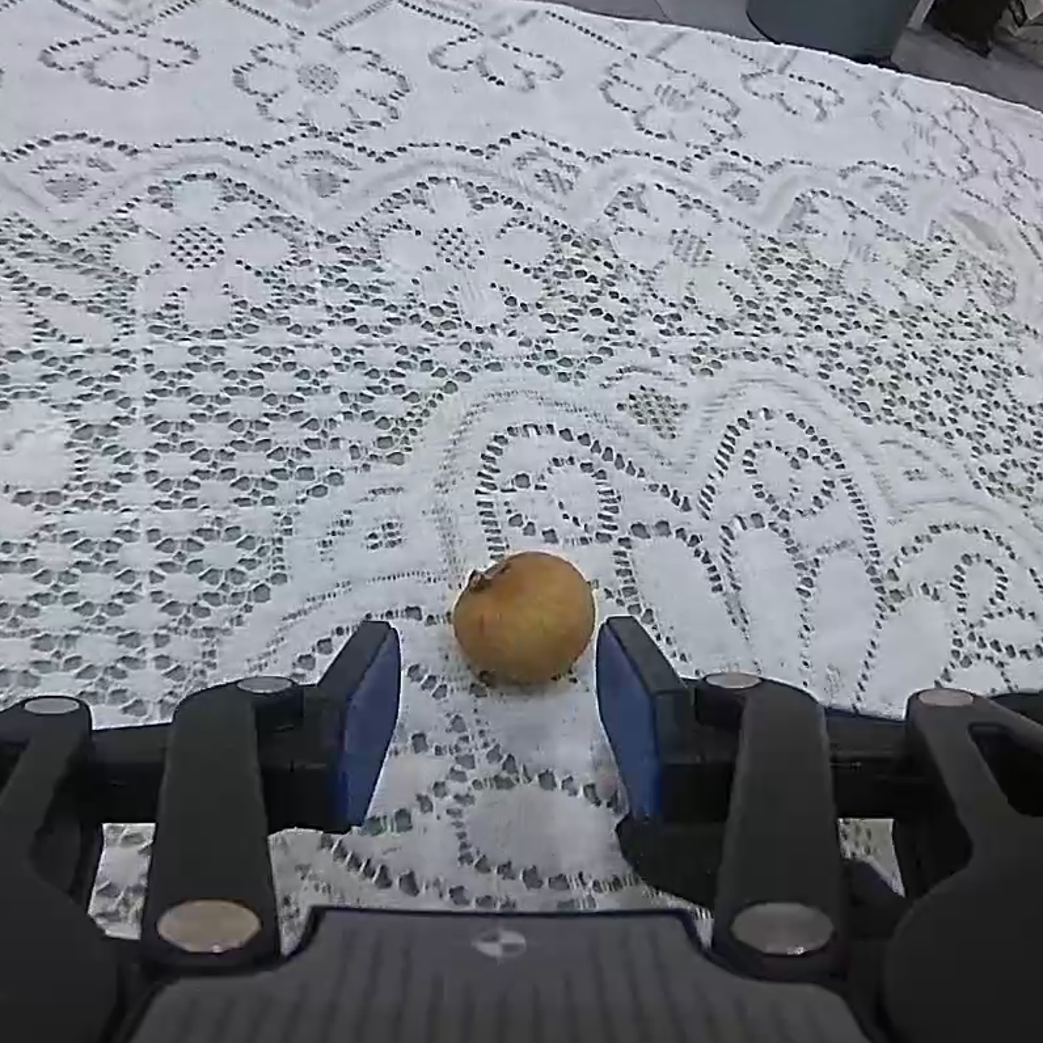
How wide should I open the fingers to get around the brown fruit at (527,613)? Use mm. around 28mm
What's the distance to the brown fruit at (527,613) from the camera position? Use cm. around 18.4cm
